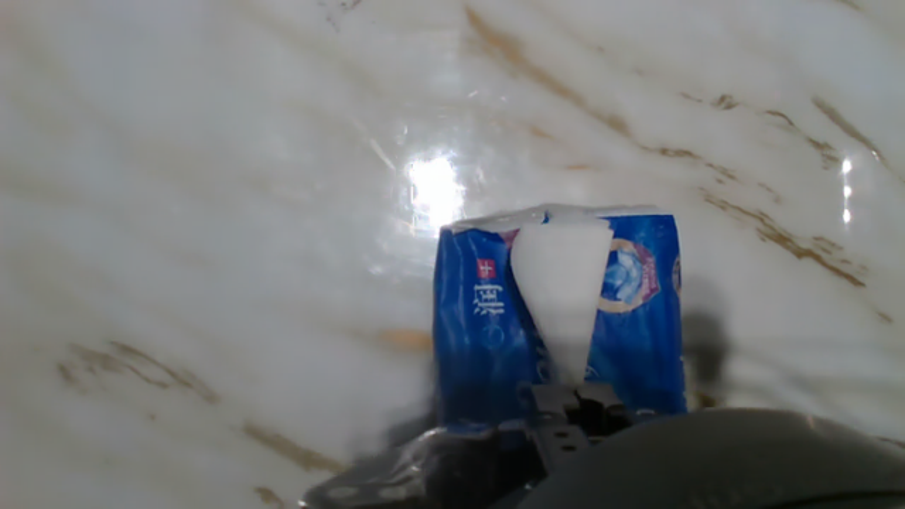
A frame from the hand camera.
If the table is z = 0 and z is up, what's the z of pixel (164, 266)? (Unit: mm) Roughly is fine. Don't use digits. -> zero millimetres
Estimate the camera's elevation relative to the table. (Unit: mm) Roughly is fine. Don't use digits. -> two hundred ninety-eight millimetres
